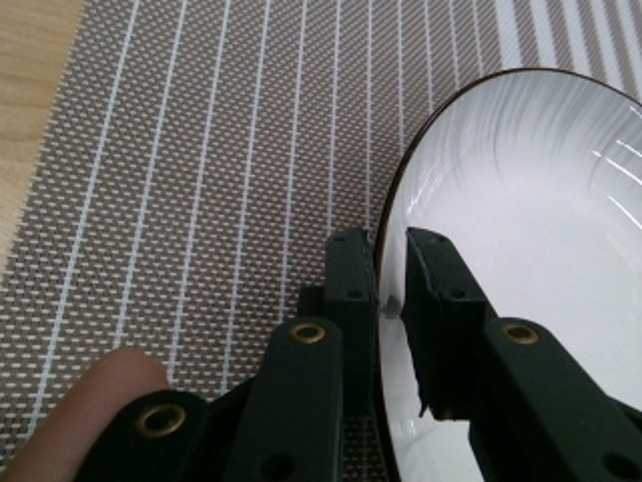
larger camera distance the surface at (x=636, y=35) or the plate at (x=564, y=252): surface at (x=636, y=35)
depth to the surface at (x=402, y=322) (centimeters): 9.4
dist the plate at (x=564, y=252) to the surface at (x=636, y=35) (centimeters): 16.8
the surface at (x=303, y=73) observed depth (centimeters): 14.4
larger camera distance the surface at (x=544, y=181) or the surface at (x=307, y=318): surface at (x=544, y=181)
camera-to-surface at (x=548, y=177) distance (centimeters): 15.5
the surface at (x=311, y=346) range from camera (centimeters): 6.7
